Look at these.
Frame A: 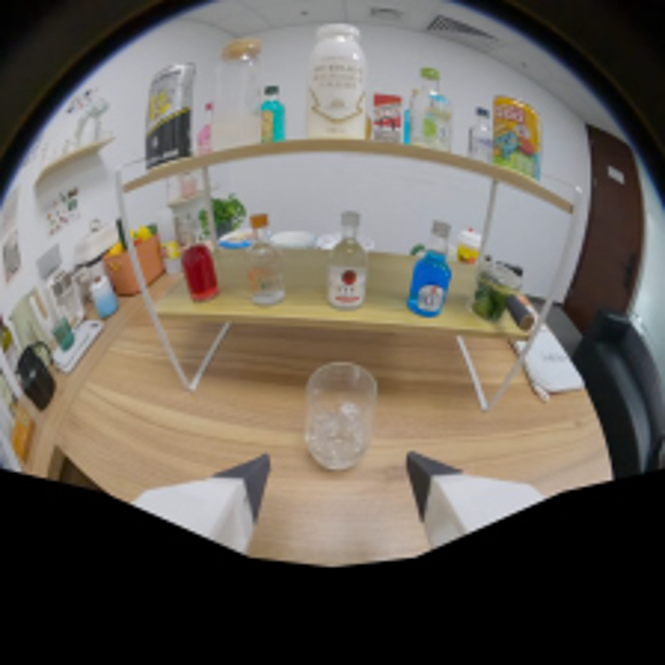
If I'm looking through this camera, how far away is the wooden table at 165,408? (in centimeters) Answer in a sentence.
It's roughly 34.1 centimeters from the lens.

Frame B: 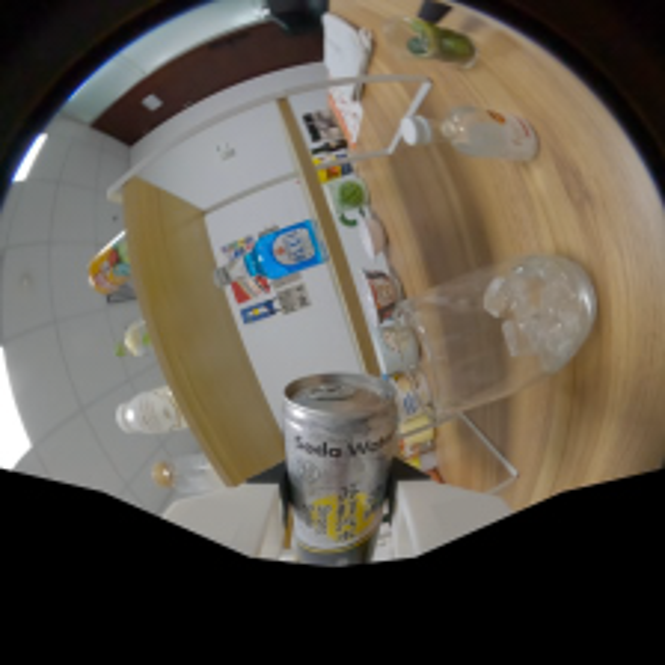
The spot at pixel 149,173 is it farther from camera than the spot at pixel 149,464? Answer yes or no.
yes

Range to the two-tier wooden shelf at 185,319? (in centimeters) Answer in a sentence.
It's about 24.0 centimeters away.

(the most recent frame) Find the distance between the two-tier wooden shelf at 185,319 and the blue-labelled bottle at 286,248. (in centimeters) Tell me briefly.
13.9 centimeters or so.

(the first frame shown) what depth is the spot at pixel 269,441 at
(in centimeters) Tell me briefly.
Maybe 31.8 centimeters.

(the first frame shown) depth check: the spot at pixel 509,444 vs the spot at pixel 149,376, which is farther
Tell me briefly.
Probably the spot at pixel 149,376.

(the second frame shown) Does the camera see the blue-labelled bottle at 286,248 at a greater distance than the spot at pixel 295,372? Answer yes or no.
no

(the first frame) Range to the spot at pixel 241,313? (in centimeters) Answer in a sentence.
It's roughly 26.8 centimeters from the lens.

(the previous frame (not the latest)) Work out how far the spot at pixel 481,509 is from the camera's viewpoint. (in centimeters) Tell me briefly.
Looks like 6.1 centimeters.

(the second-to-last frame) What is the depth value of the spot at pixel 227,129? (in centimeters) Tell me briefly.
Close to 15.7 centimeters.

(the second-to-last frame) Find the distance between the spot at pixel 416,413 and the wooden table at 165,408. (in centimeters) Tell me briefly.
39.3 centimeters or so.

